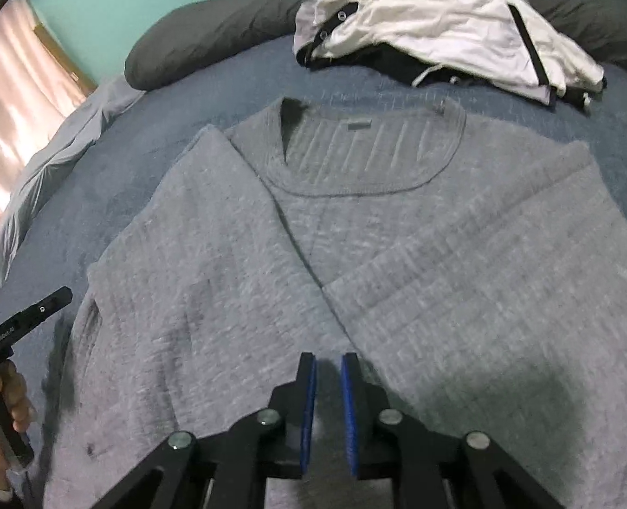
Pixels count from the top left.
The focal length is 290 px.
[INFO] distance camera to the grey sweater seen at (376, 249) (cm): 16
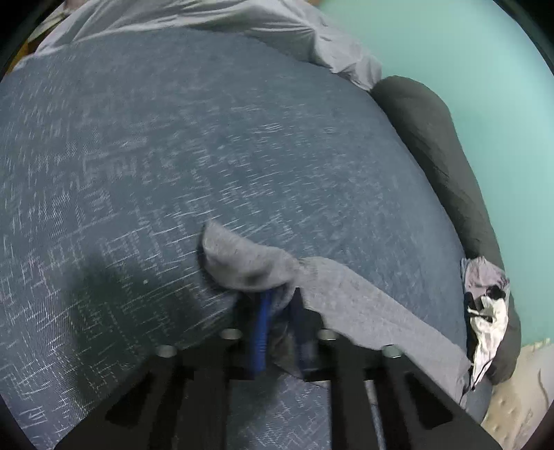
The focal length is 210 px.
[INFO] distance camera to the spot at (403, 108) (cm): 57
